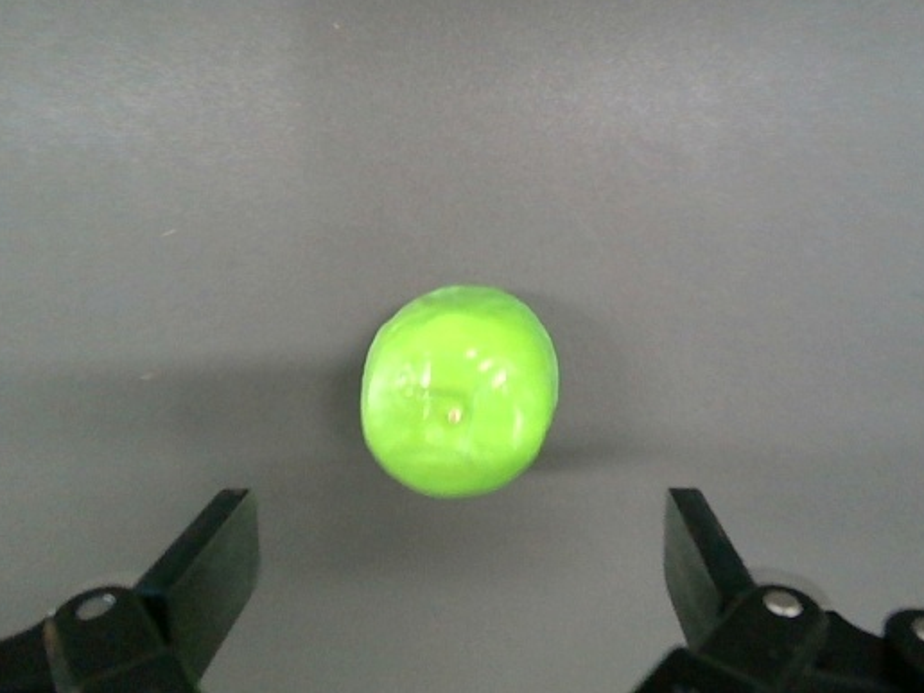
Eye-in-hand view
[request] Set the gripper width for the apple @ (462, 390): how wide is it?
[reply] about 0.068 m
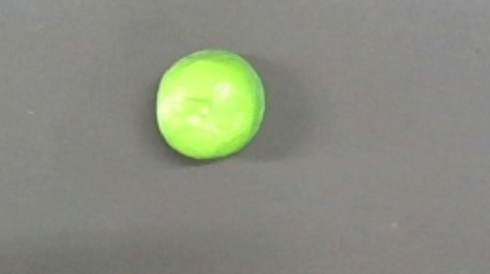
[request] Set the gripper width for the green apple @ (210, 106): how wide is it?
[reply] about 0.075 m
